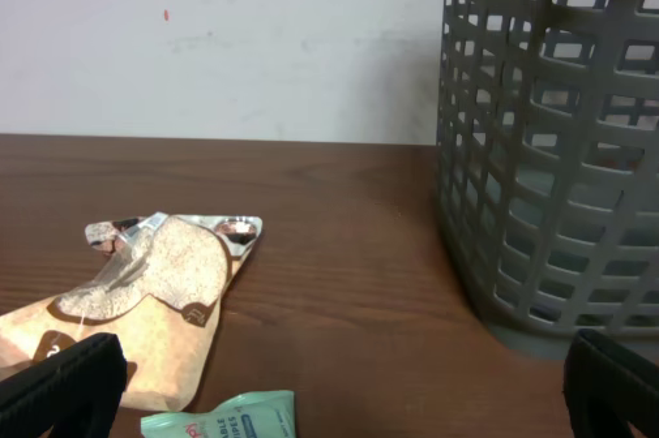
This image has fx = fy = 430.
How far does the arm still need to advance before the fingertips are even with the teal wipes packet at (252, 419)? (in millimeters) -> roughly 83 mm
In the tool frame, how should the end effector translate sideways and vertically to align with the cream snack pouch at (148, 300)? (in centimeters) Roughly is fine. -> 13 cm to the left, 12 cm down
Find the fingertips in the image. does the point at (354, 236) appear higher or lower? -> higher
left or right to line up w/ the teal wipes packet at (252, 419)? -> left
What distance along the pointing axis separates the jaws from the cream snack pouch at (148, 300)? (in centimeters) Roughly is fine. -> roughly 18 cm
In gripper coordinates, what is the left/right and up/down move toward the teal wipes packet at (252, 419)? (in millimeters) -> 38 mm to the left, 128 mm down
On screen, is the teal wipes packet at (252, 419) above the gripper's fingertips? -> no
